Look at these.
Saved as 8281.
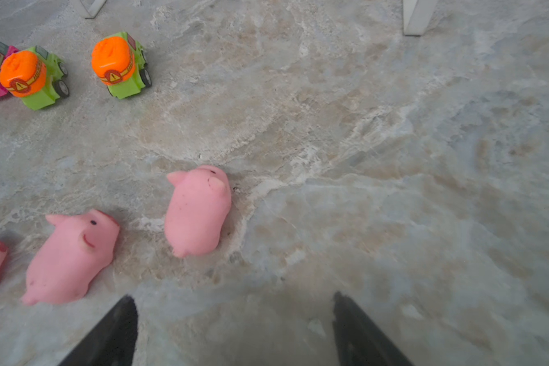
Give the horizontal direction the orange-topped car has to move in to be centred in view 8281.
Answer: Right.
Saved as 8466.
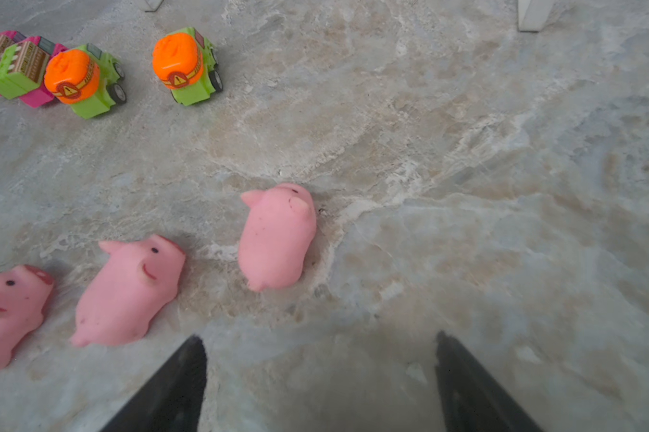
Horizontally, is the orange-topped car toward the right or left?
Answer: Left.
